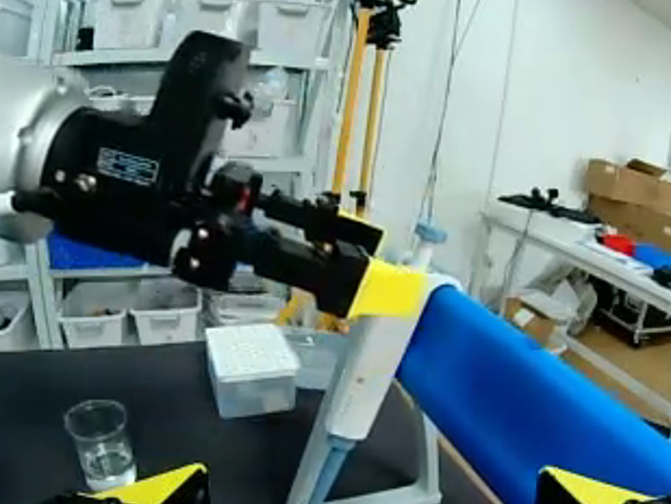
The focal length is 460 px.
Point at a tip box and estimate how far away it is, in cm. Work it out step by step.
Position in the image: (250, 370)
Opposite edges: (210, 374), (301, 365)
Apparent size = √((301 - 210)² + (374 - 365)²) = 91 px
Physical size ≈ 11.4 cm
Distance = focal length · physical size / apparent size = 460 · 11.4 / 91 = 57.6 cm
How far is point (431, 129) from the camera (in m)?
2.461
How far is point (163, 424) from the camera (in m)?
0.511
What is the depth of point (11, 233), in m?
0.174
